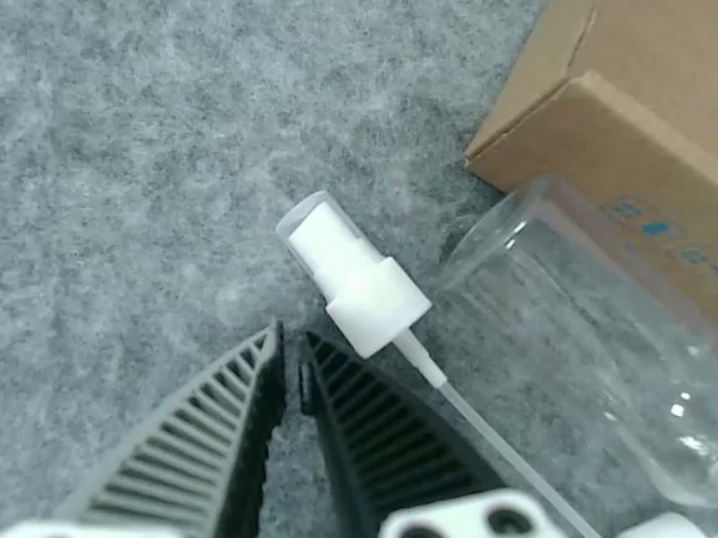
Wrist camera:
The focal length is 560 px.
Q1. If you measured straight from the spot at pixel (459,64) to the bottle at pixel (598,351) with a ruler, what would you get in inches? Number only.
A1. 3.6

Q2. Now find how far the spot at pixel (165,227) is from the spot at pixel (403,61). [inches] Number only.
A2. 3.3

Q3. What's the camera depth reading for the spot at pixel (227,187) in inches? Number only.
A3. 5.9

